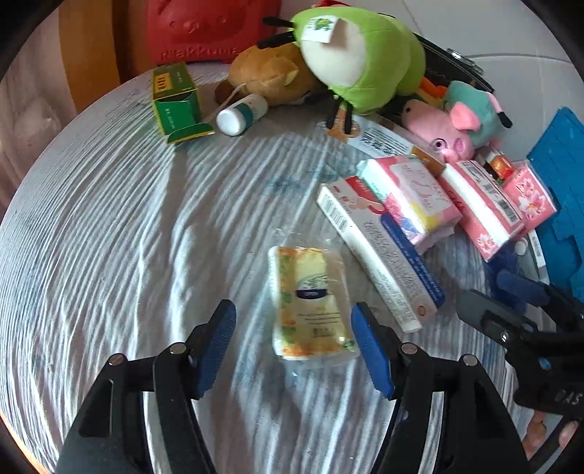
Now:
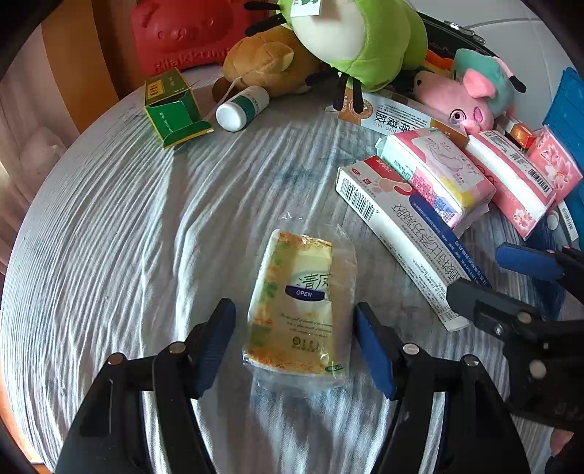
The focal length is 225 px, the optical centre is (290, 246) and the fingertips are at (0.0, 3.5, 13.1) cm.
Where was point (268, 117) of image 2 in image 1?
[265, 125]
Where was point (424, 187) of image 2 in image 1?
[394, 208]
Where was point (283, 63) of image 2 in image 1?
[287, 79]
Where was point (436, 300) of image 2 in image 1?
[394, 304]
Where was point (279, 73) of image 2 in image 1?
[281, 87]
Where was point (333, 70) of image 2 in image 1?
[330, 92]
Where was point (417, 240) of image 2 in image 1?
[381, 253]
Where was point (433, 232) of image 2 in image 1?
[397, 247]
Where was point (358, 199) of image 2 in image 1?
[336, 213]
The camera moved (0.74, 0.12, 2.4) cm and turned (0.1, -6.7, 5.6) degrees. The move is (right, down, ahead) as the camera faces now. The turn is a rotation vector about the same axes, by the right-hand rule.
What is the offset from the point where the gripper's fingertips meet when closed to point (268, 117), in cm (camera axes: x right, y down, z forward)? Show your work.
Same point in image 1: (265, 125)
Lens distortion: too large to triangulate
Depth ≈ 21.3 cm
Right of the camera ≈ -2.4 cm
Down from the camera ≈ -14.0 cm
From the fingertips = (right, down, depth) - fingertips = (-2.4, -14.0, 21.3) - (0.0, 3.5, 13.1) = (-2.4, -17.5, 8.2) cm
Would closing now pinch that exact spot? no
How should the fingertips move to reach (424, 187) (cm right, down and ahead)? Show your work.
Same point in image 1: (394, 208)
Lens distortion: too large to triangulate
Depth ≈ 12.8 cm
Right of the camera ≈ 9.0 cm
Down from the camera ≈ -4.0 cm
From the fingertips = (right, down, depth) - fingertips = (9.0, -4.0, 12.8) - (0.0, 3.5, 13.1) = (9.0, -7.5, -0.3) cm
Would closing now pinch that exact spot? no
